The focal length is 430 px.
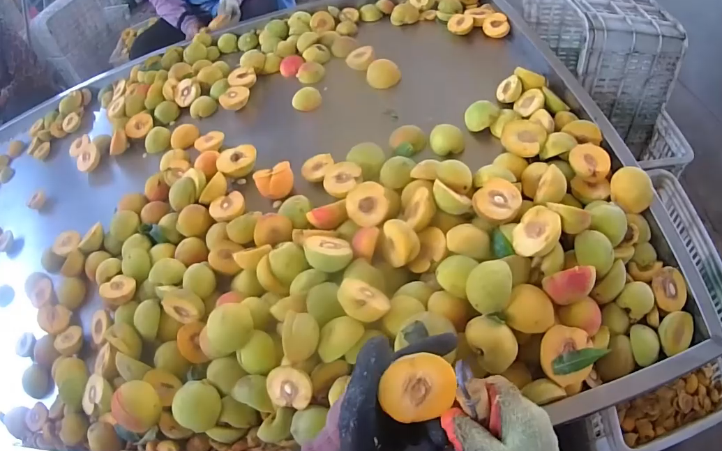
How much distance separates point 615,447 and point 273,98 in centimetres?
92.3

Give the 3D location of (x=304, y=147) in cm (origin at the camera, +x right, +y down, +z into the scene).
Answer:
(-10.0, -13.8, 74.1)

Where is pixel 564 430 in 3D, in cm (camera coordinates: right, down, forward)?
(39.4, 39.0, 68.4)

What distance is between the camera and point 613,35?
672 millimetres

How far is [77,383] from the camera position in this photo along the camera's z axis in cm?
51.1

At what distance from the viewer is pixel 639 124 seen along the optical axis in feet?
2.80

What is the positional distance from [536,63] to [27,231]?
1.19 meters

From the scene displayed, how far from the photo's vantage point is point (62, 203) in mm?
836

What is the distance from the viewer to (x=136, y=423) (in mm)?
412

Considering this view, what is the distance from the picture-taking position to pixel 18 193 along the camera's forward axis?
0.88 m

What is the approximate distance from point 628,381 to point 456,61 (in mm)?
707

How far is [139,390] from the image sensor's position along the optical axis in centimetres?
42.9

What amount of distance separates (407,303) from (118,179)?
0.72 metres

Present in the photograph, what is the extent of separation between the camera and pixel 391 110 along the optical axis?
2.549 feet

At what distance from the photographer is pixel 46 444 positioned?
45.8 cm

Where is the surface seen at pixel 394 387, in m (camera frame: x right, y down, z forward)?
(0.028, 0.135, 0.337)

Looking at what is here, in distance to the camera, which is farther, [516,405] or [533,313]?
[533,313]

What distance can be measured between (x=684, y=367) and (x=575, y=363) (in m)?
0.15

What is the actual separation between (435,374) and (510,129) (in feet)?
1.46
